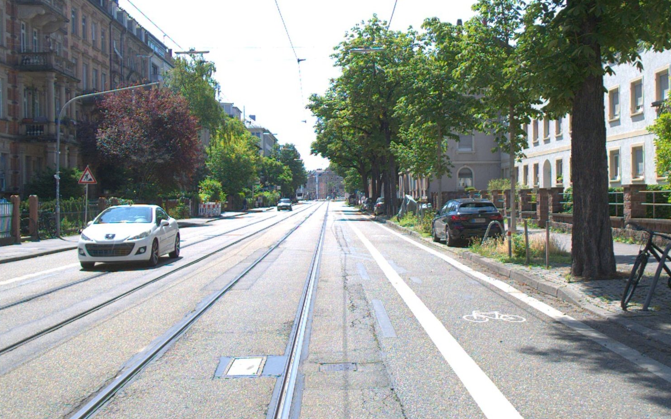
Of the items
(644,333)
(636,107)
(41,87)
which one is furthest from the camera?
(41,87)

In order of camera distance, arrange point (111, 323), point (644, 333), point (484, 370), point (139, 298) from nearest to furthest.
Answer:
1. point (484, 370)
2. point (644, 333)
3. point (111, 323)
4. point (139, 298)

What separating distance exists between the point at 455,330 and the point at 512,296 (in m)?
2.90

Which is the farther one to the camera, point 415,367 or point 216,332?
point 216,332

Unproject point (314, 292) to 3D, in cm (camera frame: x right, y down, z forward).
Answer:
(-32, 122, 1131)

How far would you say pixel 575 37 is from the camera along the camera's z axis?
11908 mm

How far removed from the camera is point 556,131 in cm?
4679

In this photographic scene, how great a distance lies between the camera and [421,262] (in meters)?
16.3

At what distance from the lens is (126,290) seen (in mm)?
11949

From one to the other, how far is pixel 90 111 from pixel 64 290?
44522 millimetres

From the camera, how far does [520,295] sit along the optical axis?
35.6 feet

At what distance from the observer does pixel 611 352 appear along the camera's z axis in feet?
22.8

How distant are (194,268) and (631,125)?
26.7 m

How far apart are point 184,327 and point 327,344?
195 centimetres

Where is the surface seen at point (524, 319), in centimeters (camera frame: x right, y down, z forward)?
(225, 125, 867)

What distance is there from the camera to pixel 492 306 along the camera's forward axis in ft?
31.9

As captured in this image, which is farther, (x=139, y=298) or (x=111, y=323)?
(x=139, y=298)

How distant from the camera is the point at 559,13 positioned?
11788mm

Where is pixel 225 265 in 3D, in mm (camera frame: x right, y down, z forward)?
(-2368, 1155, 15753)

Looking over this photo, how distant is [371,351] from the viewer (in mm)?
6985

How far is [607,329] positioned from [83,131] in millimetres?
42591

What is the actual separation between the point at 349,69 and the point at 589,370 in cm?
4725

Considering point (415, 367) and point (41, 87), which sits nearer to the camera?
point (415, 367)
